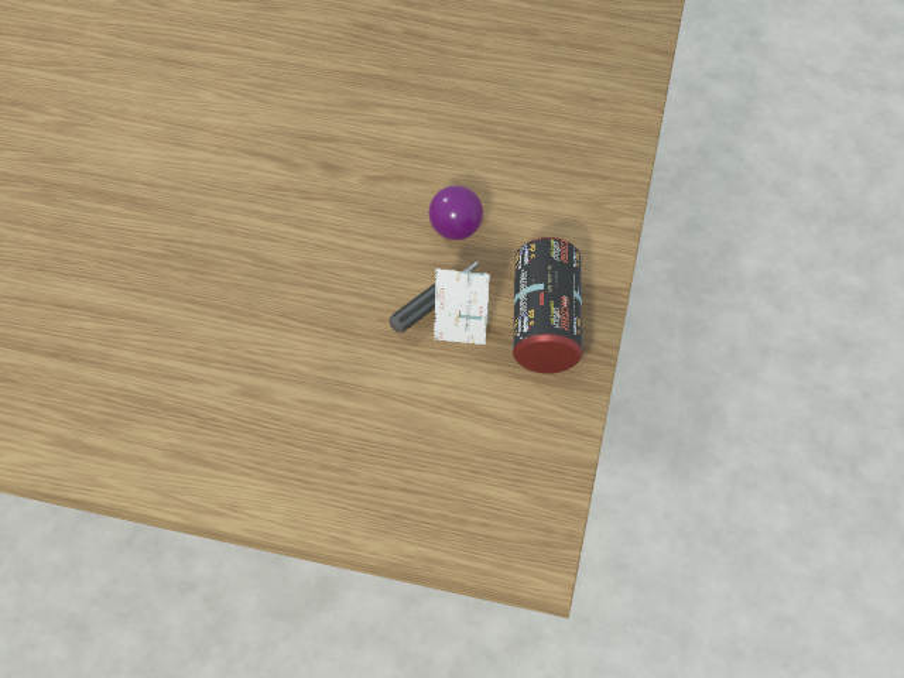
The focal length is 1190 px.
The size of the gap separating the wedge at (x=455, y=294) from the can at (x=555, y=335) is 1.0 inches.
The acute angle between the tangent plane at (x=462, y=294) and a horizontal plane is 74 degrees.
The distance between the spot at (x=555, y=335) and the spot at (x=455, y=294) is 4.2 inches.
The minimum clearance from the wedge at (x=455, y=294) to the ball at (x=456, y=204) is 3.4 inches.
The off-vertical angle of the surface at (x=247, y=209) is 90 degrees.
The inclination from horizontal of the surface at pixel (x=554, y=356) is 90 degrees.
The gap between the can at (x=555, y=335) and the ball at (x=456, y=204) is 2.2 inches.
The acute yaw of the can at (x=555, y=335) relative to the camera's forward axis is 3 degrees.
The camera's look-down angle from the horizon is 57 degrees.
